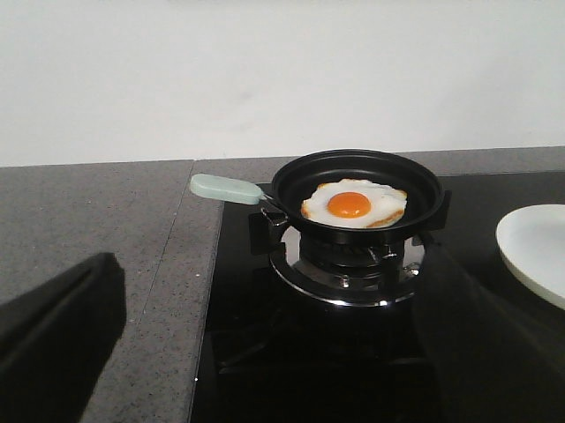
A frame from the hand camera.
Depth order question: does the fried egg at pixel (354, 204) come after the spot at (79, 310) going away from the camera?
Yes

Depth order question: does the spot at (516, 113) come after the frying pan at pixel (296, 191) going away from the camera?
Yes

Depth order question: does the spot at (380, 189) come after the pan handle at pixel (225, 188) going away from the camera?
Yes

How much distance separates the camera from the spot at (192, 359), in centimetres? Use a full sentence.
From the lens, the spot at (192, 359) is about 35.7 centimetres away.

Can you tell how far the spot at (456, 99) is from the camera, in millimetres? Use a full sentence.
The camera sees the spot at (456, 99) at a depth of 681 millimetres.

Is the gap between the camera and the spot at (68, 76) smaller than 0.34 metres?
No

